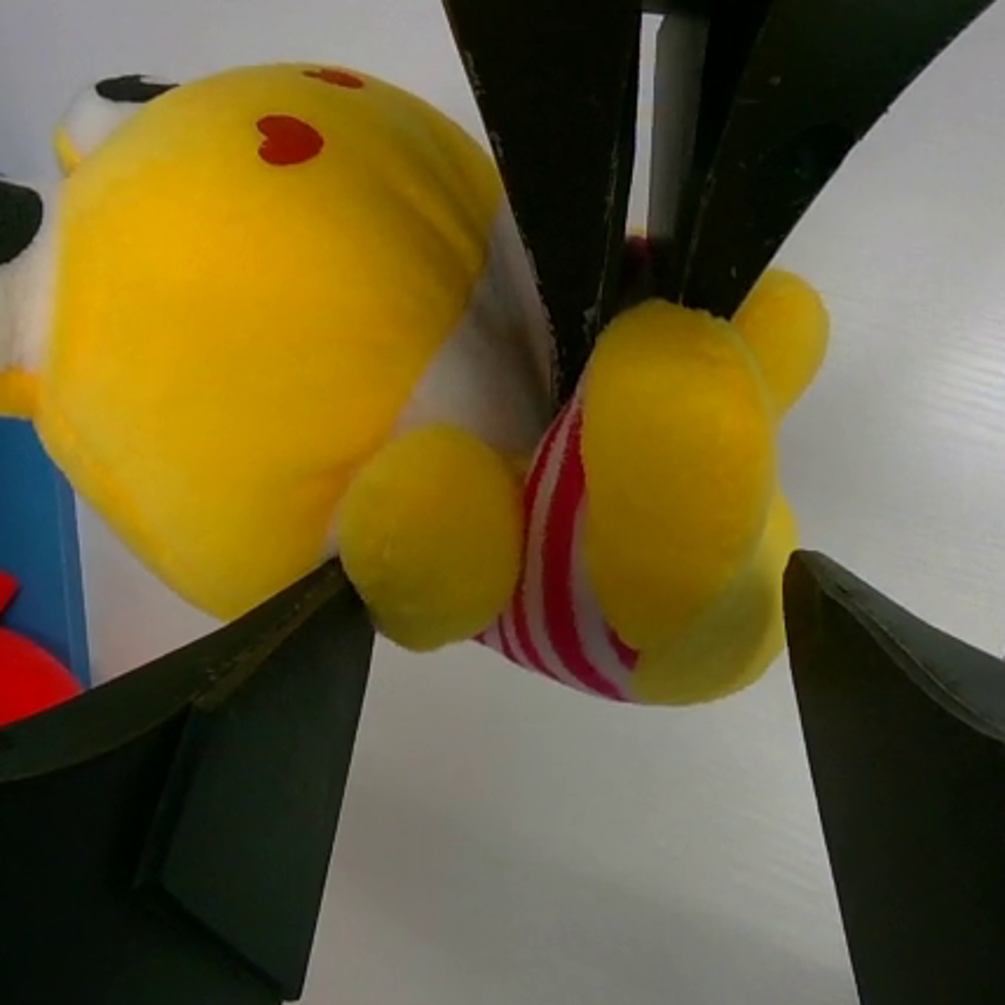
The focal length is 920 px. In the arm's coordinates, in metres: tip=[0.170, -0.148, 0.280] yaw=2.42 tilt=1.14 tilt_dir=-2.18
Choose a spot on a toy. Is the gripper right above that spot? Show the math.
Toy: pixel (251, 340)
Going straight down, the gripper lands at: (575, 578)
Gap right in the image ≈ -0.040 m
Gap up in the image ≈ 0.032 m
Image right, in the arm's axes = (cos(yaw), sin(yaw)) = (cos(2.42), sin(2.42)) = (-0.751, 0.661)
Image up, in the arm's axes = (-sin(yaw), cos(yaw)) = (-0.661, -0.751)
Move = gap right · image right + gap up · image up = -0.040 · (-0.751, 0.661) + 0.032 · (-0.661, -0.751) = (0.009, -0.050) m
Goal = tip + move = (0.170, -0.148) + (0.009, -0.050) = (0.179, -0.198) m
Distance to move = √(0.009² + (-0.050)²) = 0.051 m
Lined up (within 0.02 m)? 0.051 ≥ 0.02, so no
